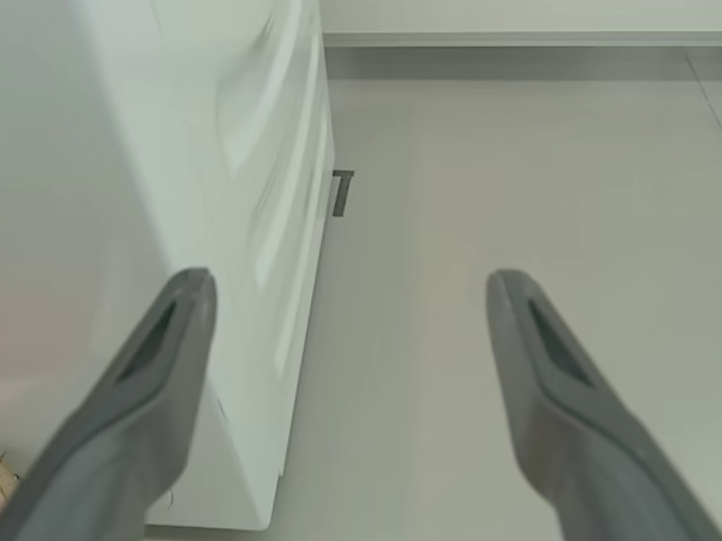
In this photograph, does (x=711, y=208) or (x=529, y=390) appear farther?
(x=711, y=208)

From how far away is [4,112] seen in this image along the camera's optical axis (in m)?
0.245

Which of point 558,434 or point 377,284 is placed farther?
point 377,284

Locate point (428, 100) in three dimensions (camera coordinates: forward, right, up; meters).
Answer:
(0.926, 0.086, 0.228)

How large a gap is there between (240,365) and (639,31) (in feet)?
2.278

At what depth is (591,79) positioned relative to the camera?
939 millimetres

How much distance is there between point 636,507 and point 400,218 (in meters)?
0.693

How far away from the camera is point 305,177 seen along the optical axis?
2.087 feet

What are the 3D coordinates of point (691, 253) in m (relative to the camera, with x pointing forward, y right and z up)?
(0.696, 0.323, 0.018)

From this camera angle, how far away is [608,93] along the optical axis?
91.1 cm

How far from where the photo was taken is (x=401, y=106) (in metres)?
0.920

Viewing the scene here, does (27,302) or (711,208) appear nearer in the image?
(27,302)

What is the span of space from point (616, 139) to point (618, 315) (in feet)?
0.932

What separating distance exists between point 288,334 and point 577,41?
563 millimetres

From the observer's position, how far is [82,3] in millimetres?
220

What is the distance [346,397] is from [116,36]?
40.6 centimetres

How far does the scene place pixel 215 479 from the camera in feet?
1.404

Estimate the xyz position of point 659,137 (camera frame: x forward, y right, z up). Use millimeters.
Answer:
(836, 349, 159)

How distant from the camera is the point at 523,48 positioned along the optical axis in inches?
39.63

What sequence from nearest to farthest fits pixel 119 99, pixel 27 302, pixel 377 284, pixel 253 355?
pixel 119 99
pixel 27 302
pixel 253 355
pixel 377 284

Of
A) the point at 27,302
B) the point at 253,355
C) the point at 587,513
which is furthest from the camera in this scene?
the point at 253,355

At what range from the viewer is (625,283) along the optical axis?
674 mm

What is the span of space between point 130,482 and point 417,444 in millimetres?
501
